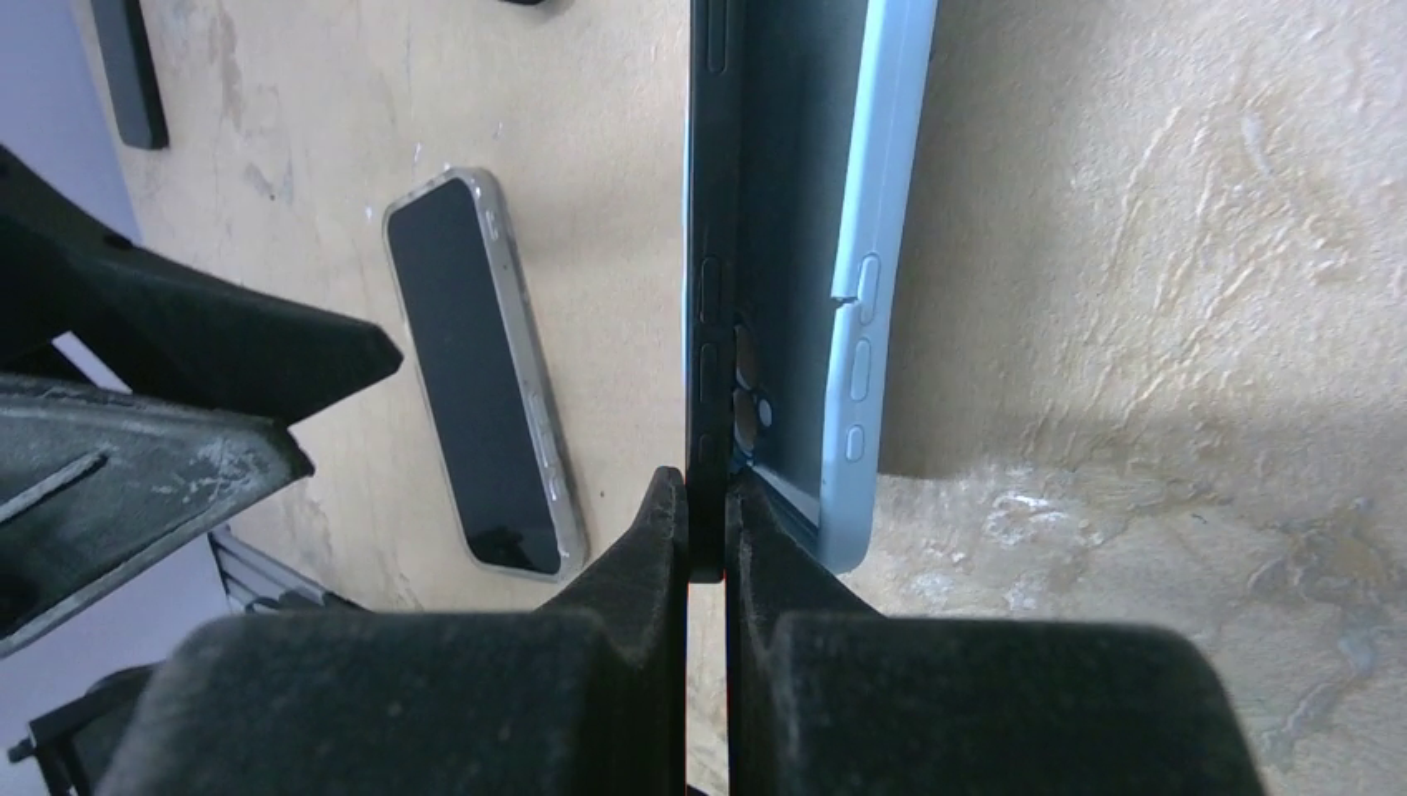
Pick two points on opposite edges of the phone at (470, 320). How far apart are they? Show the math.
True size ≈ 14.9 cm
Edges: (435, 180), (534, 578)
Apparent size = √((534 - 435)² + (578 - 180)²) = 410 px
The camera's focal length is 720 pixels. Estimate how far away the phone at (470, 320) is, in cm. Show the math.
Distance from the camera = focal length × true size / apparent size = 720 × 14.9 / 410 = 26.2 cm
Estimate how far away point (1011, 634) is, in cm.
3.4
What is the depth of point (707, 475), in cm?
12.9
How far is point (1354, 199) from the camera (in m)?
0.107
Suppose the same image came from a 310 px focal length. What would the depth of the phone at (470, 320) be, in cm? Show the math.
Distance from the camera = focal length × true size / apparent size = 310 × 14.9 / 410 = 11.3 cm
